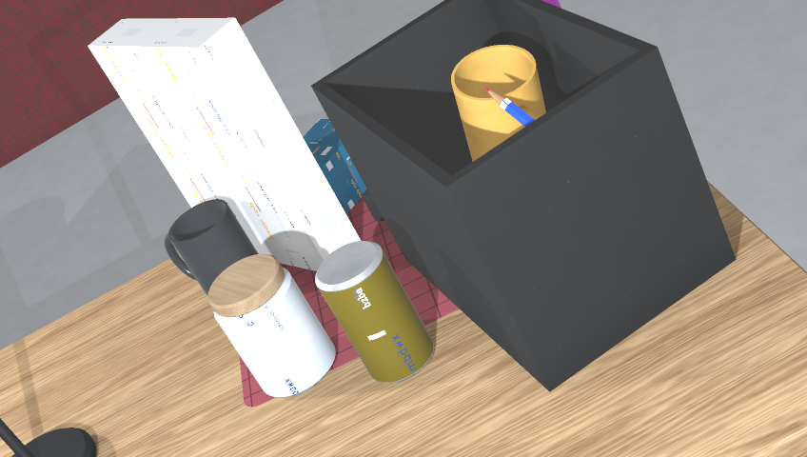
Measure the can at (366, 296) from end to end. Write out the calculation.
Real size ≈ 13.4 cm
Edge pixels: (337, 248), (413, 375)
Apparent size = √((413 - 337)² + (375 - 248)²) = 148 px
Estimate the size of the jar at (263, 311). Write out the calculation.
Real size ≈ 13.7 cm
Edge pixels: (231, 264), (312, 385)
Apparent size = √((312 - 231)² + (385 - 264)²) = 146 px
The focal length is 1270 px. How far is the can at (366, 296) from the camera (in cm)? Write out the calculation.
Distance from the camera = focal length × real size / apparent size = 1270 × 13.4 / 148 = 115.0 cm
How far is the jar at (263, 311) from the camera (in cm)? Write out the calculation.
Distance from the camera = focal length × real size / apparent size = 1270 × 13.7 / 146 = 119.2 cm
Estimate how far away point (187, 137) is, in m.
1.35
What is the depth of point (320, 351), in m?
1.20
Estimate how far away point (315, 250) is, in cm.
133.5
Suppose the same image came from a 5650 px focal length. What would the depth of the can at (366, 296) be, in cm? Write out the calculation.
Distance from the camera = focal length × real size / apparent size = 5650 × 13.4 / 148 = 511.6 cm
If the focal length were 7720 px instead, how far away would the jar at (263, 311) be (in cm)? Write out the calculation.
Distance from the camera = focal length × real size / apparent size = 7720 × 13.7 / 146 = 724.4 cm
